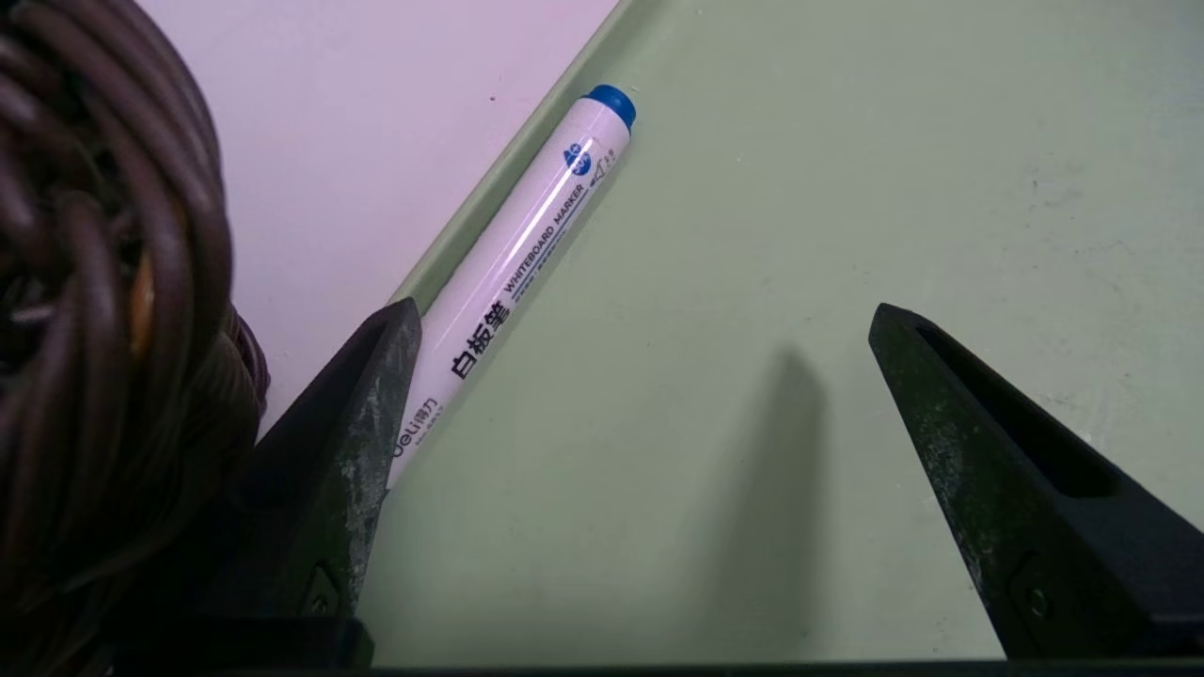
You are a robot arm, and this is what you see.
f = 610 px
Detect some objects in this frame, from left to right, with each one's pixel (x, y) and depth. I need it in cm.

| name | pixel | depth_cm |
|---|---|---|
| brown wicker basket | [133, 386] | 5.0 |
| white whiteboard marker | [476, 305] | 13.5 |

